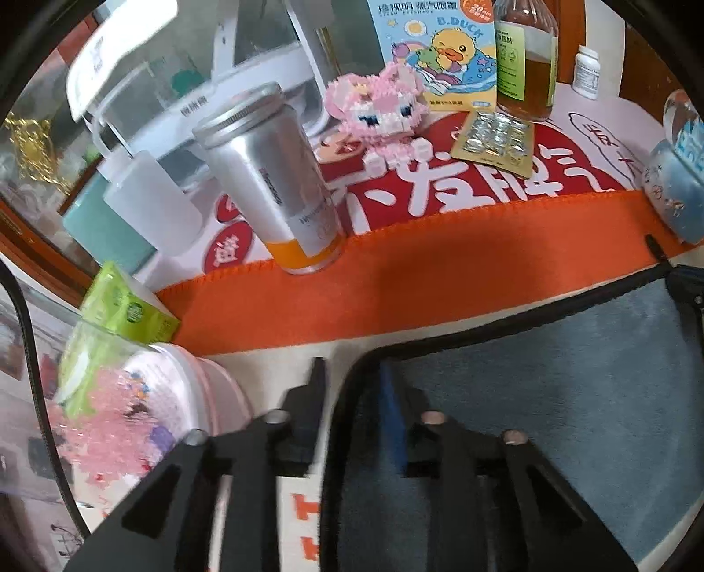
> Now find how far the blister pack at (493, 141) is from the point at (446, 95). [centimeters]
Approx. 8.8 centimeters
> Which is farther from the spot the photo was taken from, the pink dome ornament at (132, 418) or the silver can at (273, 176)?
The silver can
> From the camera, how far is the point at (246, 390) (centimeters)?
Approx. 15.1 centimeters
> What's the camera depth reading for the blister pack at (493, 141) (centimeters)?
Approx. 19.3 centimeters
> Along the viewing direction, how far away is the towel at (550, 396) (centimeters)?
Approx. 10.0 centimeters
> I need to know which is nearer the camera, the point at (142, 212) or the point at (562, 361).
The point at (562, 361)
